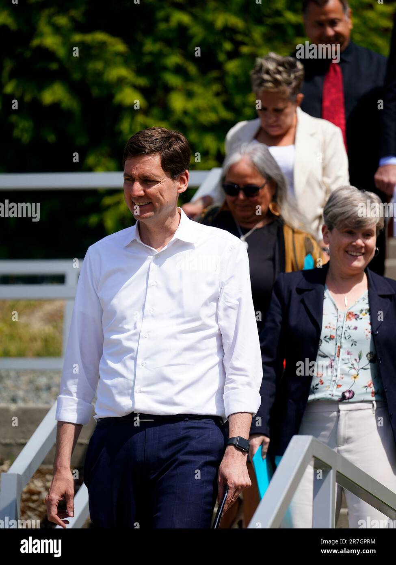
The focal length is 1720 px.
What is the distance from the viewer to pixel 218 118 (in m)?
18.9

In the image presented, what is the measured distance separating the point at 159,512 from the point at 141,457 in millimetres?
183

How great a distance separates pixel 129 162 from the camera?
551 centimetres

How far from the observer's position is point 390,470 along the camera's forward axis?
6539mm

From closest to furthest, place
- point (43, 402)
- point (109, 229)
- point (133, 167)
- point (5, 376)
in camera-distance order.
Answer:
point (133, 167) → point (43, 402) → point (5, 376) → point (109, 229)

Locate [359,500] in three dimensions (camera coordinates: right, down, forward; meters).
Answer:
(0.59, 0.80, 6.32)

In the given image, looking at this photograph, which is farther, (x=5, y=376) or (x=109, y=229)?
(x=109, y=229)

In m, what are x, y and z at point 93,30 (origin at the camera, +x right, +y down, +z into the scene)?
(-1.22, -2.93, 20.00)

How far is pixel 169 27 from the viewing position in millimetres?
19172

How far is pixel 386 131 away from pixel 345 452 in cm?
322

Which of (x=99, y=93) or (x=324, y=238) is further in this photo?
(x=99, y=93)

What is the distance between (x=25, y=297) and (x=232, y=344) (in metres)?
6.91

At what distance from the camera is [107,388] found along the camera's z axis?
17.9 ft

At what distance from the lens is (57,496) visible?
545 cm

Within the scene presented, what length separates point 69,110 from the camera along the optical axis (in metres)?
20.2

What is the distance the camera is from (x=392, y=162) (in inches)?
360

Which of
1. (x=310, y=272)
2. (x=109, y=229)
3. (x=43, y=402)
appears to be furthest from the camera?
(x=109, y=229)

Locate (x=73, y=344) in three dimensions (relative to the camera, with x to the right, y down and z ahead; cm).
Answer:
(-41, 21, 571)

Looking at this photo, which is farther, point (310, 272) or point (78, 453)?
point (78, 453)

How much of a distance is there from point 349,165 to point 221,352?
4442 mm

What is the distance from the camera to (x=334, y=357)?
6598 millimetres

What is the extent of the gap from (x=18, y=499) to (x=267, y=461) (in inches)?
39.5
